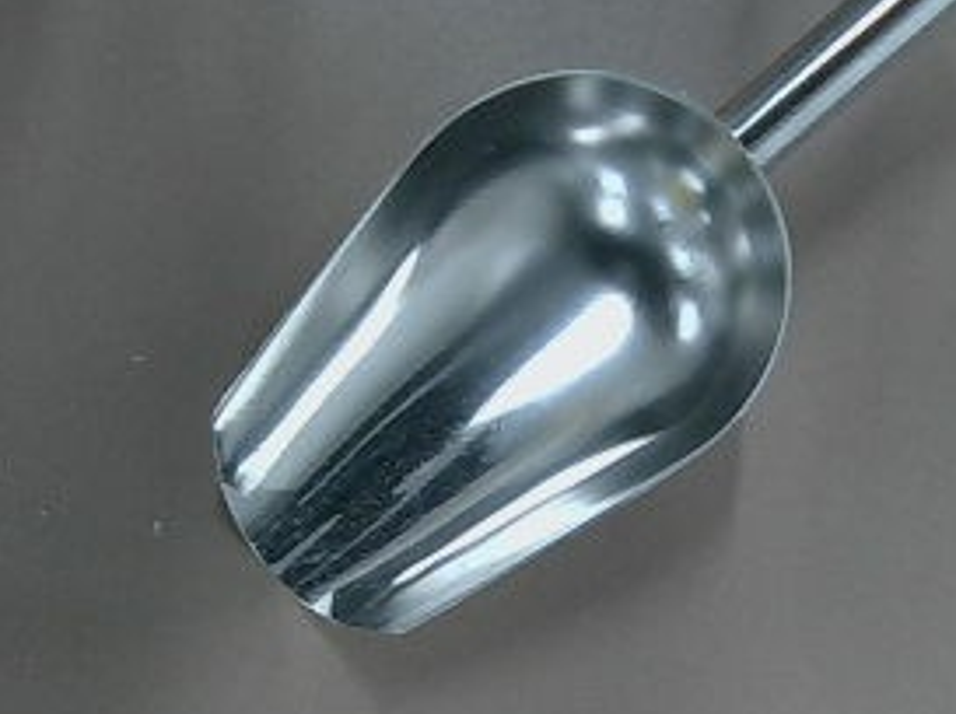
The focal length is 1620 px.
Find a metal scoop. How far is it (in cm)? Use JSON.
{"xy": [548, 316], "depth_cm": 38.4}
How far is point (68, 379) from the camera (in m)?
0.400
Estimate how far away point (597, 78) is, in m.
0.373
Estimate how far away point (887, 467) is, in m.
0.412
